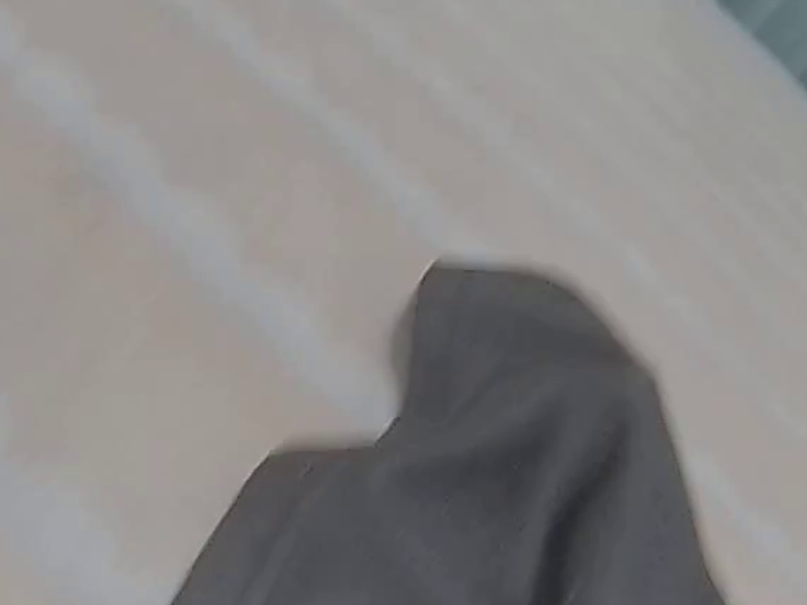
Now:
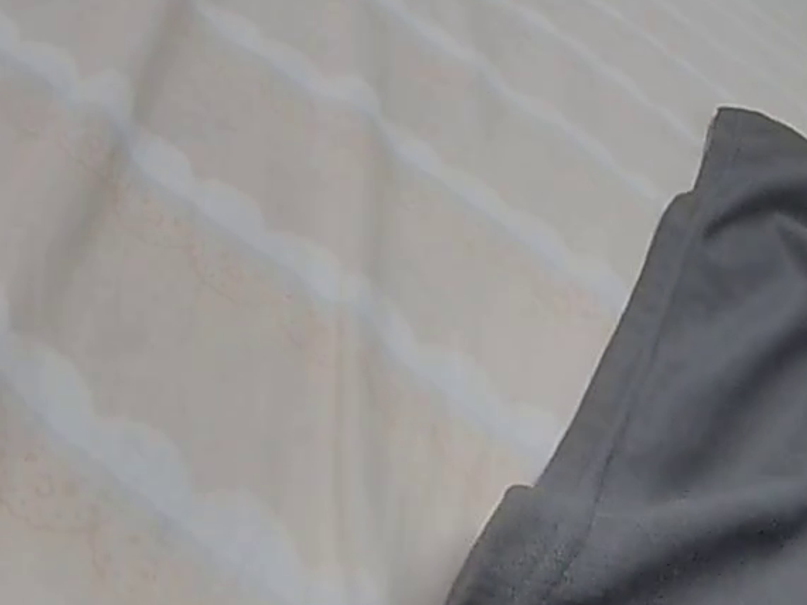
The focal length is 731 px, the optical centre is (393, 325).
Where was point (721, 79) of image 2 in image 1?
[482, 211]
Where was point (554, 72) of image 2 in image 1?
out of view
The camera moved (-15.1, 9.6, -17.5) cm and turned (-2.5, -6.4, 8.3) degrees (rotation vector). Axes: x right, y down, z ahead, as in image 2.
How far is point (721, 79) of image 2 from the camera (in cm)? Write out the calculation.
In image 1: (482, 211)
Lens distortion: too large to triangulate
Depth ~ 41.6 cm
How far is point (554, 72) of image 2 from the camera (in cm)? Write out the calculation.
In image 1: out of view, so can't triangulate
Depth ~ 33.0 cm
